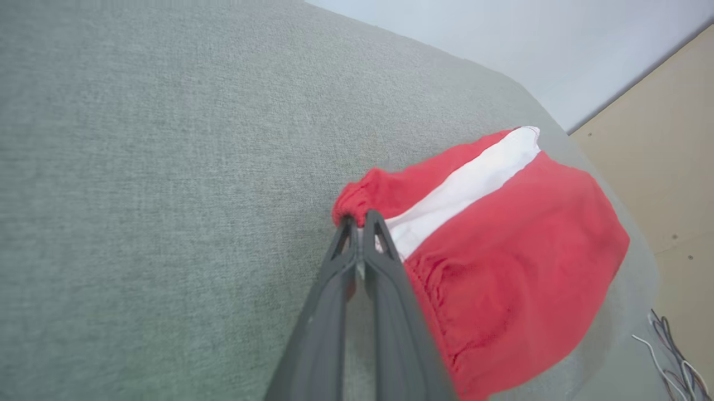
Please report the distance between the lens and the red shorts @ <519, 245>. [cm] Roughly is fine. Answer in a sentence.
Answer:
Judging by eye, the red shorts @ <519, 245> are 21 cm from the camera.
Please report the distance between the lens and the surface at <138, 366>. [cm] Roughly is fine. Answer in a sentence.
Answer:
Judging by eye, the surface at <138, 366> is 10 cm from the camera.
Please report the distance between the lens and the surface at <299, 37>. [cm] Roughly is fine. Answer in a sentence.
Answer:
Judging by eye, the surface at <299, 37> is 25 cm from the camera.
Please report the distance between the lens and the surface at <184, 97>. [cm] Roughly is fine. Answer in a sentence.
Answer:
Judging by eye, the surface at <184, 97> is 15 cm from the camera.
Please report the distance between the lens and the surface at <233, 255>. [cm] Roughly is fine. Answer in a sentence.
Answer:
Judging by eye, the surface at <233, 255> is 13 cm from the camera.
